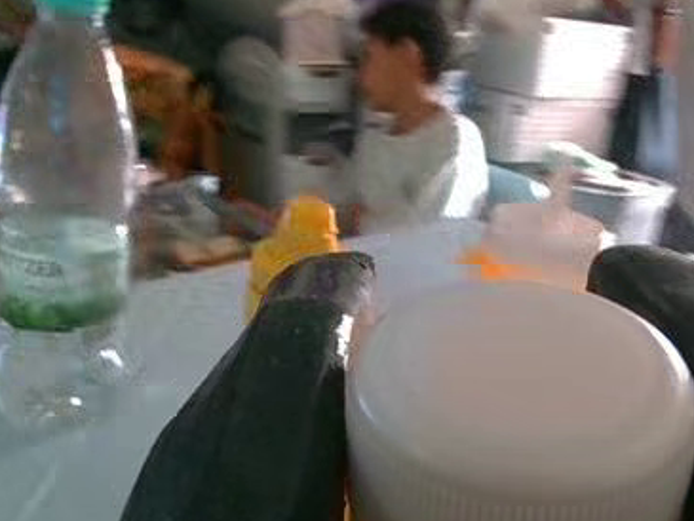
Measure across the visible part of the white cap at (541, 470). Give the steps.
Physical size ≈ 2.7 cm
Opposite edges: (352, 470), (691, 470)
Size in pixels = 691 − 352 = 339 px
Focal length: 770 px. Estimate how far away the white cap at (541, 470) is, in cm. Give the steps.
Depth = focal length × physical size / size in pixels = 770 × 2.7 / 339 = 6.1 cm
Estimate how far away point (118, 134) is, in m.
0.352
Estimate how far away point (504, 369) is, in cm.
6.5
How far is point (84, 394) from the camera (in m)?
0.378
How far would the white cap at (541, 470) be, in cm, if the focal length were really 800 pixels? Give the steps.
Depth = focal length × physical size / size in pixels = 800 × 2.7 / 339 = 6.4 cm
